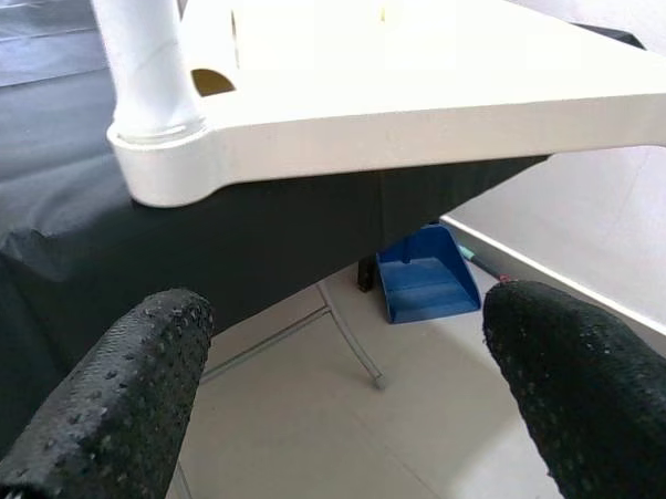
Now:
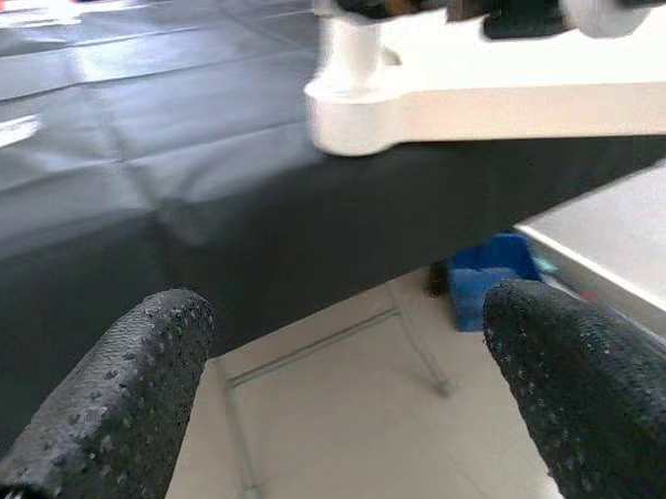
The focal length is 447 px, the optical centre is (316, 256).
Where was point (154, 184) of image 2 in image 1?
[3, 216]
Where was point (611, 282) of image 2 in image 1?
[527, 264]
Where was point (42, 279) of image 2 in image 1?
out of view
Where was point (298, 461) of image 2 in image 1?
[236, 473]
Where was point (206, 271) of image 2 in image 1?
[74, 307]
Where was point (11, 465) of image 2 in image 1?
on the gripper
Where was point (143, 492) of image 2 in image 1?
on the gripper
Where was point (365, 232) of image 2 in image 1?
[254, 249]
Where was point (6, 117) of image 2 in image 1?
out of view
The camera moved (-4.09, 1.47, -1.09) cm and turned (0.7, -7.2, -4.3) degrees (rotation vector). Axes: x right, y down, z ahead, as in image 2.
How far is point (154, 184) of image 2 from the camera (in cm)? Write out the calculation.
In image 1: (3, 216)
Lens distortion: small
Corrected for the turn = (3, 216) rotated by (-0.7, 7.2, 4.3) degrees = (84, 205)
Disparity in x = 84 - 154 = -70 px
Pixels from centre = 84 - 316 = -232 px
Depth = (focal length · move right - pixels from centre · move ahead) / disparity = (447 · (-4.09) - (-232) · (-1.09)) / (-70) = (-1828.23 - 252.88) / (-70) = -2081.11 / (-70) = 29.7 cm
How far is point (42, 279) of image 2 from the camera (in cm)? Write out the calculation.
In image 1: out of view, so can't triangulate
Depth ≈ 25.5 cm
